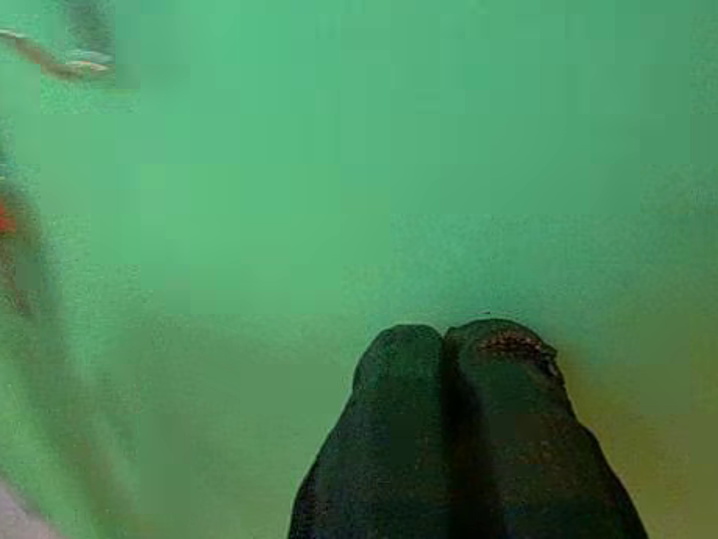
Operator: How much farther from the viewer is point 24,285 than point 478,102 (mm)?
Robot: 148 mm
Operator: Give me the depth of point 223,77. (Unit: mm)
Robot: 116 mm
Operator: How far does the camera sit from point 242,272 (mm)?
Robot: 135 mm
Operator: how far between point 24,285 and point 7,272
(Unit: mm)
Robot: 12 mm
